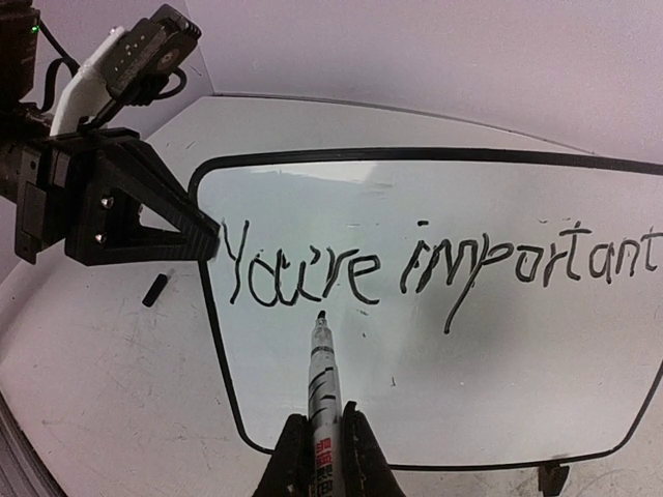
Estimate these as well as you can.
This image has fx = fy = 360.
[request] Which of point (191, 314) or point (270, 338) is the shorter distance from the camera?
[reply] point (270, 338)
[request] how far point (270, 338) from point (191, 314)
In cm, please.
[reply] 19.3 cm
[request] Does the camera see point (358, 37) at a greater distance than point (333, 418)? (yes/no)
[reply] yes
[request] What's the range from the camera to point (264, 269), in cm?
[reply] 19.7 cm
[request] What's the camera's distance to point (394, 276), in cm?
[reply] 18.1 cm
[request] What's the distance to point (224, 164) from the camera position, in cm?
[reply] 18.2 cm
